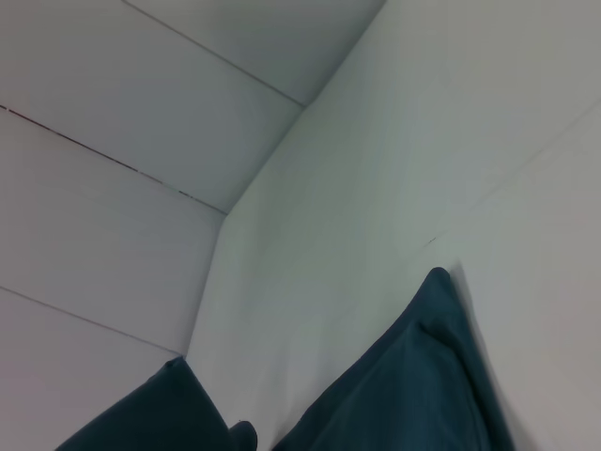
farther from camera (the spot at pixel (375, 381) vs the spot at pixel (177, 352)): the spot at pixel (177, 352)
depth difference (the spot at pixel (216, 162) farther than the spot at pixel (555, 283)): 92.0 centimetres
the spot at pixel (216, 162) distance from the spot at pixel (375, 381): 89.7 centimetres
the spot at pixel (143, 147) depth from viewpoint: 124.9 centimetres
sensor-to-spot at pixel (14, 197) distance: 112.7 centimetres
